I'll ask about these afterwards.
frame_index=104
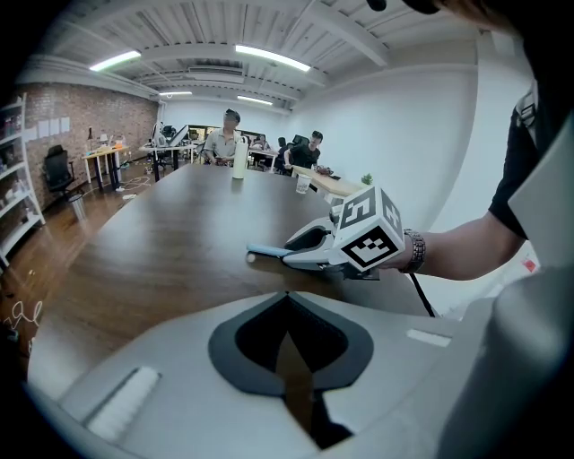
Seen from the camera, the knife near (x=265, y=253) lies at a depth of 27 cm.
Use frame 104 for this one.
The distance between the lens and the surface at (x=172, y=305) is 14 cm.
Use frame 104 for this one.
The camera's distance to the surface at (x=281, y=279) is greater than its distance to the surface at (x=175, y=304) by 9 cm.
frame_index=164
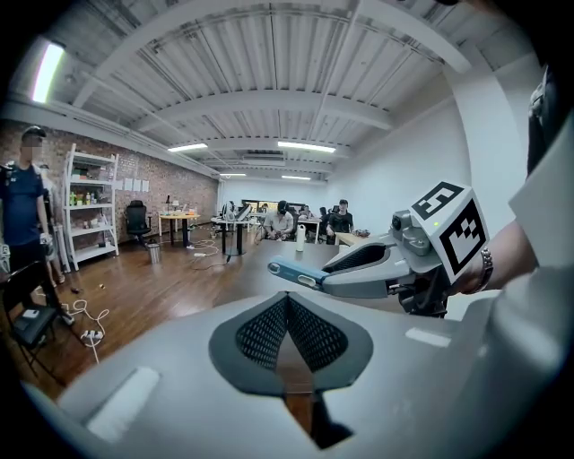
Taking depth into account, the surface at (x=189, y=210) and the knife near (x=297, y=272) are 398 cm apart.
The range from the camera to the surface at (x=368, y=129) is 237 cm.
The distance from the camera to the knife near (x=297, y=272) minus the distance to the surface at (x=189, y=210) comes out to -296 cm.
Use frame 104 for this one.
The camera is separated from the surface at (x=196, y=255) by 23 cm.
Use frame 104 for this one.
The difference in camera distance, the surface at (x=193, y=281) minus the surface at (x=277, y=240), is -15 cm.
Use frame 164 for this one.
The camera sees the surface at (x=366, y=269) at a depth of 13 cm.
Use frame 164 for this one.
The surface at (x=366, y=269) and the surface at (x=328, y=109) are 252 cm apart.
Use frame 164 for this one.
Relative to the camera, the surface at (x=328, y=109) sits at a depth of 169 cm.
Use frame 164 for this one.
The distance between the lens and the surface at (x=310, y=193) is 573 cm.
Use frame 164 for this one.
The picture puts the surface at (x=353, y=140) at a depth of 299 cm.
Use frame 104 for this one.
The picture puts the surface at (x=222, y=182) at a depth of 57 cm.
